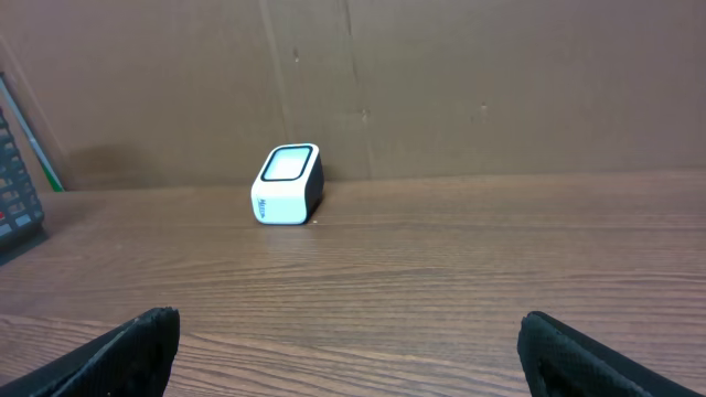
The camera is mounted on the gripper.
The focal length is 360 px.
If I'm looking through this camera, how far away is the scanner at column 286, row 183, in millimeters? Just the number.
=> 529
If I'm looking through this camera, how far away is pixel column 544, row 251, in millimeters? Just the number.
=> 395
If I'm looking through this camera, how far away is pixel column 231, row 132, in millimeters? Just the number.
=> 691
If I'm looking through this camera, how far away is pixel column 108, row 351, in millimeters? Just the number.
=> 70
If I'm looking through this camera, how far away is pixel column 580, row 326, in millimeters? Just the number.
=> 300
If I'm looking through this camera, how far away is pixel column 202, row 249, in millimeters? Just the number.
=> 516
